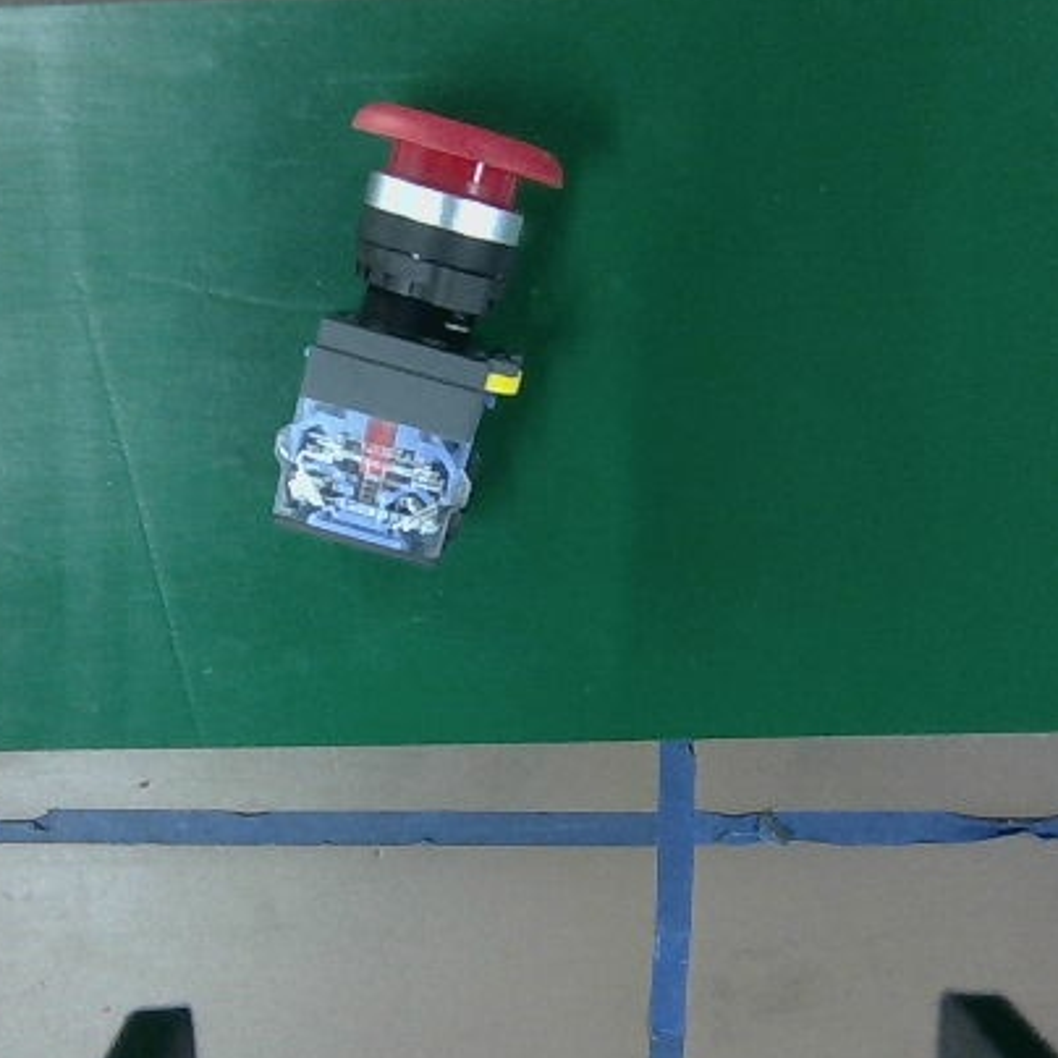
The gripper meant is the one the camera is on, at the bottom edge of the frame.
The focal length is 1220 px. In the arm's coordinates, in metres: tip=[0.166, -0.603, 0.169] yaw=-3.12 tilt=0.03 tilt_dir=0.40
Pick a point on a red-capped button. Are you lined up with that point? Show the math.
Red-capped button: at (454, 155)
Spot straight below the gripper: (539, 801)
Gap right in the image ≈ -0.013 m
Gap up in the image ≈ 0.127 m
Image right, in the arm's axes = (cos(yaw), sin(yaw)) = (cos(-3.12), sin(-3.12)) = (-1.000, -0.022)
Image up, in the arm's axes = (-sin(yaw), cos(yaw)) = (0.022, -1.000)
Move = gap right · image right + gap up · image up = -0.013 · (-1.000, -0.022) + 0.127 · (0.022, -1.000) = (0.016, -0.127) m
Target = tip + move = (0.166, -0.603) + (0.016, -0.127) = (0.182, -0.730) m
Distance to move = √(0.016² + (-0.127)²) = 0.128 m
Lined up (within 0.02 m)? 0.128 ≥ 0.02, so no
